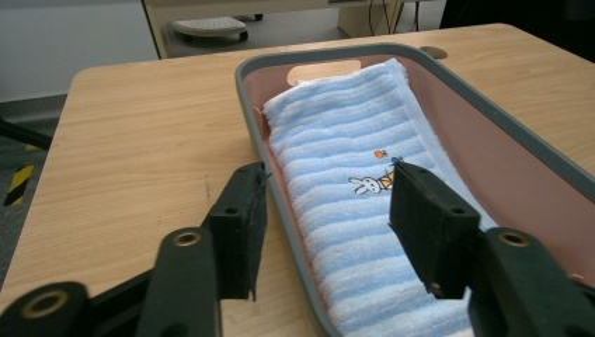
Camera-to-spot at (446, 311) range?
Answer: about 190 mm
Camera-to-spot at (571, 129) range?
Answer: about 374 mm
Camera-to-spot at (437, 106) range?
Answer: about 297 mm
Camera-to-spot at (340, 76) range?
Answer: about 320 mm
